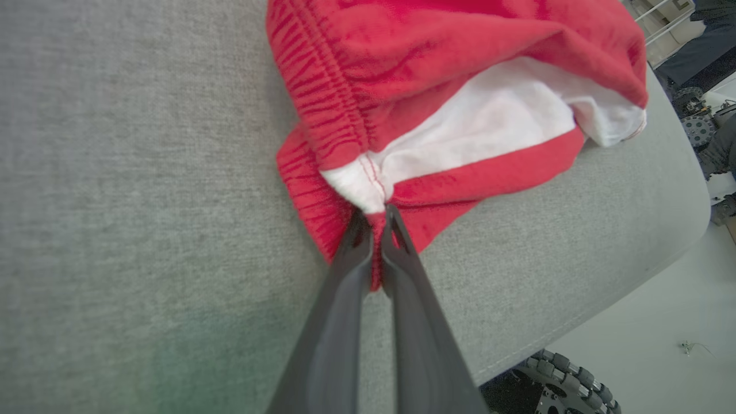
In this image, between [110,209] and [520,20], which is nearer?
[110,209]

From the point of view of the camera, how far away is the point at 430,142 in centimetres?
10.2

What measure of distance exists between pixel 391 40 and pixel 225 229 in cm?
7.3

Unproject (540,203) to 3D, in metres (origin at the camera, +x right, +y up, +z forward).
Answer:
(0.096, -0.005, 0.157)

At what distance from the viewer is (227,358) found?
0.078 metres

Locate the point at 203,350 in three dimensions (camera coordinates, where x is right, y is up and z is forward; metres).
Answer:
(-0.046, -0.043, 0.076)

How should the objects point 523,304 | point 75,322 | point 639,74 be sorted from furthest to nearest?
point 639,74 > point 523,304 > point 75,322

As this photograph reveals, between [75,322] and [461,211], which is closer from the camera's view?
[75,322]

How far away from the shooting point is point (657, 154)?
28.3 centimetres

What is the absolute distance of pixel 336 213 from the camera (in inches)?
3.61

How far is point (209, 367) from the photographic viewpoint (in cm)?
7.6

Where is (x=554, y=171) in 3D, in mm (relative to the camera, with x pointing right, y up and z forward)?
(79, 11, 120)

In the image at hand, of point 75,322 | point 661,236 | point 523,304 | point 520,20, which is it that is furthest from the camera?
point 661,236

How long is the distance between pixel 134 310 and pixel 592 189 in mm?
249

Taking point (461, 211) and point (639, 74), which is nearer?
point (461, 211)

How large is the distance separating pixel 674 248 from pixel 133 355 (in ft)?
1.253

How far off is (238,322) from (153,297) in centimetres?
2.3

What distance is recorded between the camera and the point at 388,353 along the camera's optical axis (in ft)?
0.333

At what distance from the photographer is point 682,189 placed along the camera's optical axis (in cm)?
29.1

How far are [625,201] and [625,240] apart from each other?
0.033 metres

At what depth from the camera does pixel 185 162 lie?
8.1cm

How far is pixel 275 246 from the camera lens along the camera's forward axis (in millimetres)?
88

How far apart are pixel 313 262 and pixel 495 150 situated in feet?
0.263
